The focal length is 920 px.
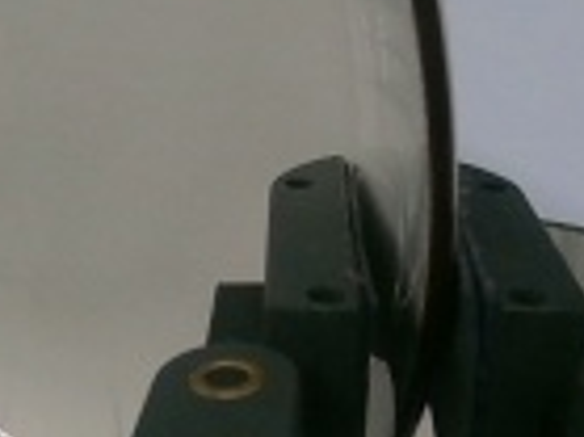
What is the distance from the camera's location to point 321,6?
0.107 meters

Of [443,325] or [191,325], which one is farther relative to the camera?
[191,325]

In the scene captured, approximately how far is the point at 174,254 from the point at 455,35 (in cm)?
16.9

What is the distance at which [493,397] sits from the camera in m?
0.076

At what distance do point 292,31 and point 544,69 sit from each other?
171 millimetres

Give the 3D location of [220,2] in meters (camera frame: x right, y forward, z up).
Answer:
(-0.009, 0.121, 0.029)

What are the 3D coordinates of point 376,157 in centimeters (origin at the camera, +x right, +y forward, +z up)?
(1.0, 10.7, 0.7)

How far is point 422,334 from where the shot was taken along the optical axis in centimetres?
8.5

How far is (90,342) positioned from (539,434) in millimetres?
109

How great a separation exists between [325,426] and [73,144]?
0.313ft

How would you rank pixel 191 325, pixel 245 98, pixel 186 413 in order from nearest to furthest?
pixel 186 413 < pixel 245 98 < pixel 191 325

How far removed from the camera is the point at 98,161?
156mm

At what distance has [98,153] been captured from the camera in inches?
6.12

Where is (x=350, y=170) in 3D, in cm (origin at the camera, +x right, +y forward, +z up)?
(0.7, 11.0, 0.6)

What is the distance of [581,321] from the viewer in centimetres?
7.5

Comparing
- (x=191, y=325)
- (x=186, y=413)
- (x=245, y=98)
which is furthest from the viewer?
(x=191, y=325)

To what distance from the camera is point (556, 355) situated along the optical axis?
0.075 metres

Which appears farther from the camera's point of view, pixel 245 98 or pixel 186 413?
pixel 245 98

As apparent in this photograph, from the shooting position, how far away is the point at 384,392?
0.294 ft

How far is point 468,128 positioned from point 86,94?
13.5 centimetres

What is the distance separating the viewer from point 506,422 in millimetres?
76

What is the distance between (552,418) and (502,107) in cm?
19.4
